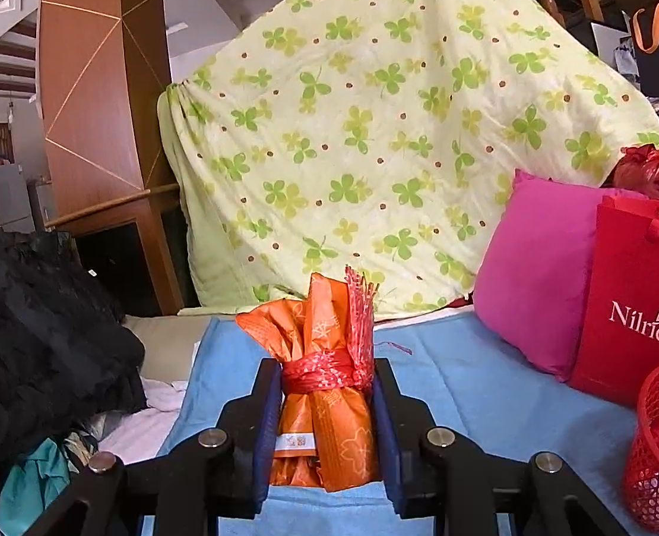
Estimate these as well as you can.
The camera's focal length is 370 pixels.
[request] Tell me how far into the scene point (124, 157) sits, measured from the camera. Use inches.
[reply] 36.3 in.
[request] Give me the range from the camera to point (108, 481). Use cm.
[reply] 5.7 cm.
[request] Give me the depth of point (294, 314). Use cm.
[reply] 12.3 cm.
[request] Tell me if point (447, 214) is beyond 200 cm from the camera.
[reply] No.
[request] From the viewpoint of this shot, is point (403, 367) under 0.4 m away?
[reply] No.
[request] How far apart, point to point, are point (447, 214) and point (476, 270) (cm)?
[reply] 19.3 cm.
